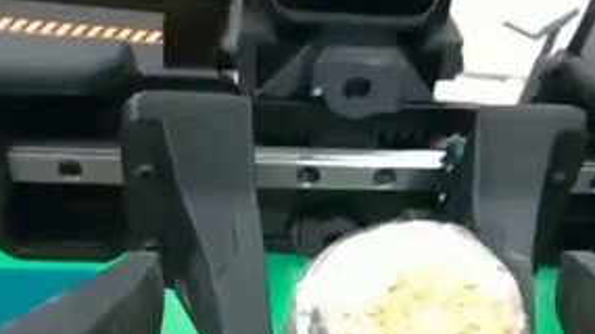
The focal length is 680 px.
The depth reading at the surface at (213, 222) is 136 millimetres.
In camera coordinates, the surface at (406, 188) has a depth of 176 millimetres.
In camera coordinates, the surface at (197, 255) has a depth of 136 millimetres.
